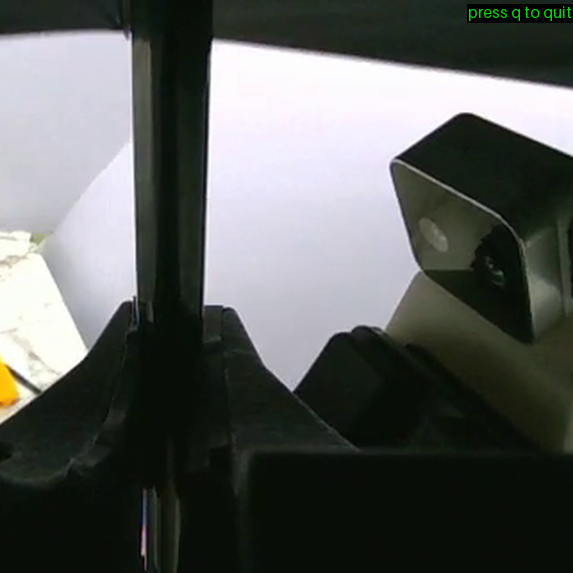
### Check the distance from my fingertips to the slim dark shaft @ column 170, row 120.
I estimate 6.1 centimeters.

